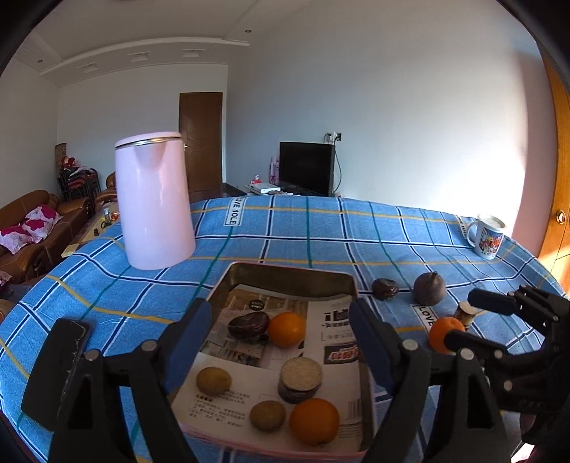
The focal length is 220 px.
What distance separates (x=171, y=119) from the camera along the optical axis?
10.600 feet

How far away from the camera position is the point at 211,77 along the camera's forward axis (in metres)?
3.248

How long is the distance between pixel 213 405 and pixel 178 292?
6.61 inches

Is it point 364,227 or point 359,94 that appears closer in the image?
point 364,227

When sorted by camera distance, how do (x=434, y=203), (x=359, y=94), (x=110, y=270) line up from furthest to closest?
(x=359, y=94) > (x=434, y=203) > (x=110, y=270)

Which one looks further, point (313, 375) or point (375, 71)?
point (375, 71)

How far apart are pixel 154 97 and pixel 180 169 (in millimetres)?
4183

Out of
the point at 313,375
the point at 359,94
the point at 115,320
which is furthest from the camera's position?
the point at 359,94

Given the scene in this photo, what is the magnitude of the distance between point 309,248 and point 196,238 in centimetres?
22.6

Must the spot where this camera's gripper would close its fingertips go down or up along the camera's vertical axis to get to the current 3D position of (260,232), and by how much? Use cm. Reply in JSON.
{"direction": "up", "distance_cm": 5.8}

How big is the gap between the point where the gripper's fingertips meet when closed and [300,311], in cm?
13.0

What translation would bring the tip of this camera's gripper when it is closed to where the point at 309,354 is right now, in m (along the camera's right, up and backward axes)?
(0.030, -0.074, -0.062)

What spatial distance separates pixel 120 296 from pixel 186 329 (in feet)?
0.815

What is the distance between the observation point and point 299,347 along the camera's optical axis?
7.90 inches

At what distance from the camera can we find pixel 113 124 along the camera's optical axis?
2593 mm

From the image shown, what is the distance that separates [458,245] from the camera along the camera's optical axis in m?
0.426

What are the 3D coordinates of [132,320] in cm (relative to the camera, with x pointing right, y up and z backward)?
(-17.5, -9.2, -20.6)

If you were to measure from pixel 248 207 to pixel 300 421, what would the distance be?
420mm

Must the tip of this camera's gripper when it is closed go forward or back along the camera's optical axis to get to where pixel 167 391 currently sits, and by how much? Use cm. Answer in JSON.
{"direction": "back", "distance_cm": 7.5}

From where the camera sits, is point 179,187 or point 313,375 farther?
point 179,187

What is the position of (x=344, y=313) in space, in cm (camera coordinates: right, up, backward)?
(7.6, -8.2, -23.7)

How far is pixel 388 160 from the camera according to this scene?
51.50 inches

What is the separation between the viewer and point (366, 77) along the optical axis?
1203 millimetres

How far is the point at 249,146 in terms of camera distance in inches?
123.05

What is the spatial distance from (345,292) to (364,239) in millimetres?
211

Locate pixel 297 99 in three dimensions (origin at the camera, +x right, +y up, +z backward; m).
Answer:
(0.194, 1.527, -1.946)

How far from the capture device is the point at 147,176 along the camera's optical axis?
10.35 inches
